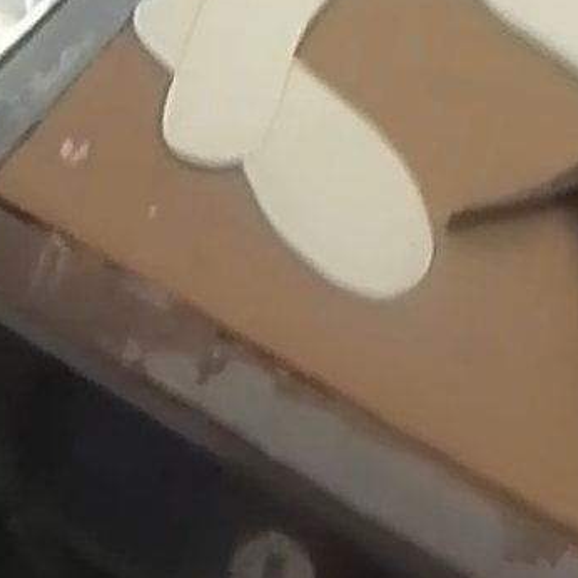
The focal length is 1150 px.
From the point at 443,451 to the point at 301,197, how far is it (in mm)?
147

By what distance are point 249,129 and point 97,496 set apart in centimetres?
52.1

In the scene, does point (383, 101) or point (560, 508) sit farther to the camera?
point (383, 101)

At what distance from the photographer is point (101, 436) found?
1.03 meters

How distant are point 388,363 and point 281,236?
8.3 cm

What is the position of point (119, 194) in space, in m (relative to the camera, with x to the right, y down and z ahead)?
(-0.088, -0.049, 0.593)

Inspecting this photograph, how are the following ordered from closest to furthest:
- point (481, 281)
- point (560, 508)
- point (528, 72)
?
point (560, 508) → point (481, 281) → point (528, 72)

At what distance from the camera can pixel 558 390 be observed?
1.796ft

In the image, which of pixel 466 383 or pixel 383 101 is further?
pixel 383 101

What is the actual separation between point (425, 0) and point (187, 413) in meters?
0.29

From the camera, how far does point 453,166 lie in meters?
0.61

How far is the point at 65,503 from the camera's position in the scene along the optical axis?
3.414ft

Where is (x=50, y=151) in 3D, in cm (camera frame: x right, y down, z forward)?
(-12.8, -7.4, 60.7)

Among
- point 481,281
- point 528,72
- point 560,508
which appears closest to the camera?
point 560,508

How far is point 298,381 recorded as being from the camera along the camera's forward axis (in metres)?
0.56

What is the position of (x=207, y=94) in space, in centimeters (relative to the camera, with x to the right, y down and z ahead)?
(-4.4, -10.7, 62.7)

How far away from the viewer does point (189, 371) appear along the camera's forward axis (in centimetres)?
54.9

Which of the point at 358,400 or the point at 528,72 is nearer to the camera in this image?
the point at 358,400

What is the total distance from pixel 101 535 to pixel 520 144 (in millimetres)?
596

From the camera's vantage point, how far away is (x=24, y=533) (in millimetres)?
1045

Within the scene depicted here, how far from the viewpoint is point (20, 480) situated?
1.04 m

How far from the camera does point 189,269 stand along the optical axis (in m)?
0.57

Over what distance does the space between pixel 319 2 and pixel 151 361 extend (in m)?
0.25
